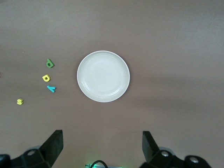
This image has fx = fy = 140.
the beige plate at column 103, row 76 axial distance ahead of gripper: 37.3 cm
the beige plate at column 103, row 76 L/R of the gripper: left
